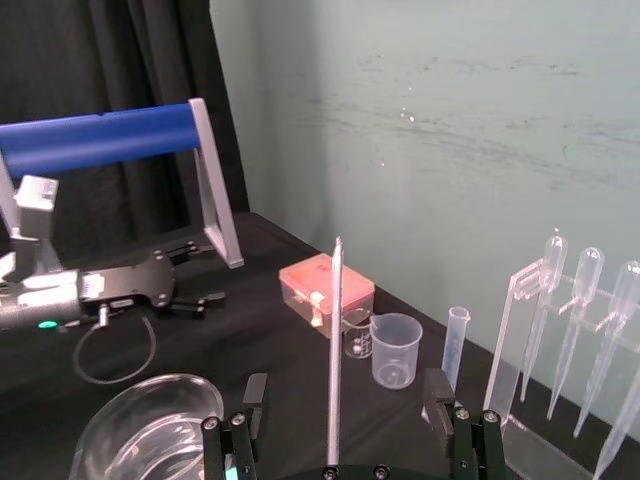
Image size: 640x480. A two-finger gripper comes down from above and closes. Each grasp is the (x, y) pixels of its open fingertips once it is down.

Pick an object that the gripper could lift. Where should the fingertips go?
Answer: [[356, 359], [435, 367]]

